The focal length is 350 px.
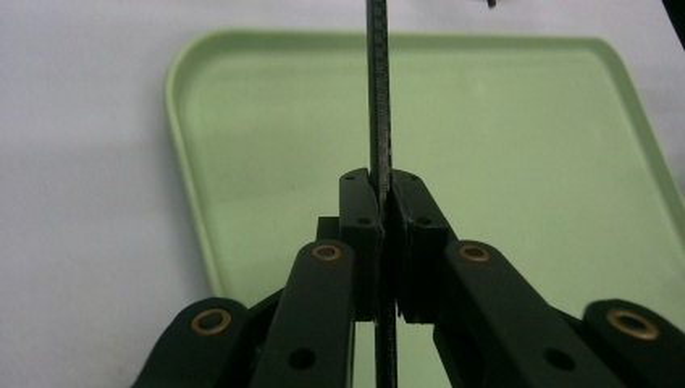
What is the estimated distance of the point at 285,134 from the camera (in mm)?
155

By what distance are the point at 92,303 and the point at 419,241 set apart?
11.0 cm

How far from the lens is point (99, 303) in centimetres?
11.6

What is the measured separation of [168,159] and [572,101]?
11.64 inches

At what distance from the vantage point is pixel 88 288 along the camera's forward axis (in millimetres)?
116

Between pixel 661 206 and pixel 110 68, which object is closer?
pixel 110 68

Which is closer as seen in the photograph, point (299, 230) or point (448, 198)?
point (299, 230)

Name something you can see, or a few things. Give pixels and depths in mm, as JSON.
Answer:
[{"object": "tray", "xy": [500, 128], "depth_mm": 226}, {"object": "chopstick", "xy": [377, 97], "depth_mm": 96}]

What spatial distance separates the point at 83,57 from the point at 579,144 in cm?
31.0

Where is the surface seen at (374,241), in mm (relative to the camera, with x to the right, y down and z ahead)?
(7, 11, 79)

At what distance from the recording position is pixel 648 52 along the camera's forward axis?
1.225 feet

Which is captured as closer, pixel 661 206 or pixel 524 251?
pixel 524 251

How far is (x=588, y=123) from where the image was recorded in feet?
0.917

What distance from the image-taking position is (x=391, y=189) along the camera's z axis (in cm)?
9.6

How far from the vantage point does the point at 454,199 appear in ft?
0.630

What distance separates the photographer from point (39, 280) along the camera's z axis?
0.364 ft

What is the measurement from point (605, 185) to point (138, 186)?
311mm

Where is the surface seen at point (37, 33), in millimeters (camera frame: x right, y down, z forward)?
(-111, -59, 127)
